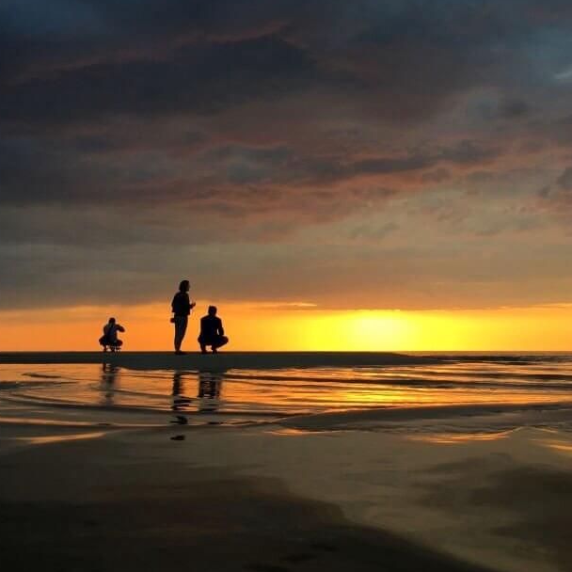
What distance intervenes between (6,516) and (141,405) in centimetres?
457

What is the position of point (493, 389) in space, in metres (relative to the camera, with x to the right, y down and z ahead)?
(3.32, 1.67, 10.57)

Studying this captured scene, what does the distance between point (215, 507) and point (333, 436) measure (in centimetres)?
227

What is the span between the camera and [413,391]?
32.2 feet

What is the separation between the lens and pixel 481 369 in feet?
64.9

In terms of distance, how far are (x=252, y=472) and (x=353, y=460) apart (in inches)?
27.7

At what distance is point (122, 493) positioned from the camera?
9.93 ft

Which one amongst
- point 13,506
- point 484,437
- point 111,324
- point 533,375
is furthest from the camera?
point 111,324

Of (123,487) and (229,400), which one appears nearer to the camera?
(123,487)

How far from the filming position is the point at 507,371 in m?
18.6

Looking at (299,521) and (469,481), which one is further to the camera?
(469,481)

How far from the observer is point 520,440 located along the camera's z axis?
4683 millimetres

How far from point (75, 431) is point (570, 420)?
4342mm

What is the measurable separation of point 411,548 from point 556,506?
0.96 meters

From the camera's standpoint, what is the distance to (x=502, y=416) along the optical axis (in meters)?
6.47

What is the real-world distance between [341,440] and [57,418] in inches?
108

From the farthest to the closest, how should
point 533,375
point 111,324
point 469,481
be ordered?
point 111,324, point 533,375, point 469,481

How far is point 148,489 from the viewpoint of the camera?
310cm

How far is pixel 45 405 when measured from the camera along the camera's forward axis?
7.20 metres

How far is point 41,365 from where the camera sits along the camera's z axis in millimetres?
20036

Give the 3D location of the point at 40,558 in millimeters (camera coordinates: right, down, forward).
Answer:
(-767, 853, 2114)

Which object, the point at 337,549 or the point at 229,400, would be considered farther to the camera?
the point at 229,400

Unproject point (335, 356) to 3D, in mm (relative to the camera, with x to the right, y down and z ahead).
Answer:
(2071, 2941, 27794)
